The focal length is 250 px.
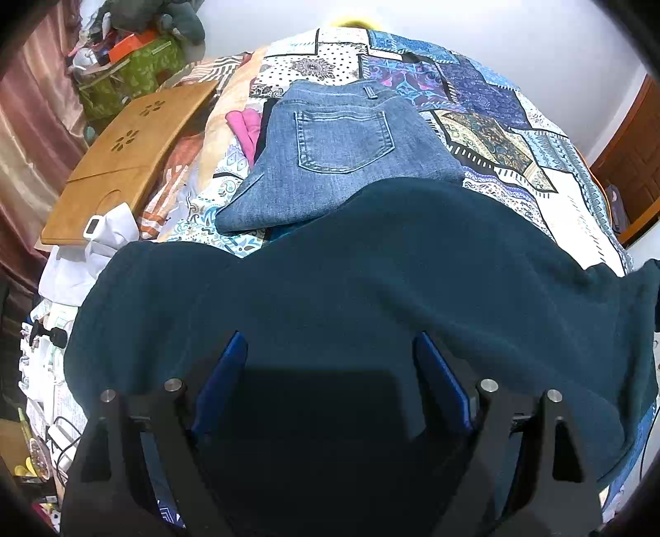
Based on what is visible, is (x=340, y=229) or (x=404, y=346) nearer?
(x=404, y=346)

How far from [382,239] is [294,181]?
13.9 cm

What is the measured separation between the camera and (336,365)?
0.12m

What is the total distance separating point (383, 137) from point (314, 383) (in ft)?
0.84

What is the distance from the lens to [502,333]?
0.379 ft

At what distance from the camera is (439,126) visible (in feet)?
0.99

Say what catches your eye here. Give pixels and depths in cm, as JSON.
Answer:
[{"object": "wooden lap tray", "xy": [128, 153], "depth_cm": 35.6}]

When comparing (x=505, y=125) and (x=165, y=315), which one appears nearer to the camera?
(x=165, y=315)

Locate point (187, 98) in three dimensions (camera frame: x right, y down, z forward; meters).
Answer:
(-0.348, -0.407, 0.444)

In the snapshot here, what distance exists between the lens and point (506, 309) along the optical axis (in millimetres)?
123

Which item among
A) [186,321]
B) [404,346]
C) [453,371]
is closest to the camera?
[453,371]

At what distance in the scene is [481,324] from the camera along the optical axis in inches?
4.71

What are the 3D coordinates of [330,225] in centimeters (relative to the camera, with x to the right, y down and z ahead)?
(-0.1, -2.6, 16.5)

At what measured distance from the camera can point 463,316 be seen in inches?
4.85

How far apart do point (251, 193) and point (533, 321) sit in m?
0.27

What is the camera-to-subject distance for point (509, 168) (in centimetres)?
28.4

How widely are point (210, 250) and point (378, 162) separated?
174 mm

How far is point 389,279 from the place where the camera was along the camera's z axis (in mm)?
138
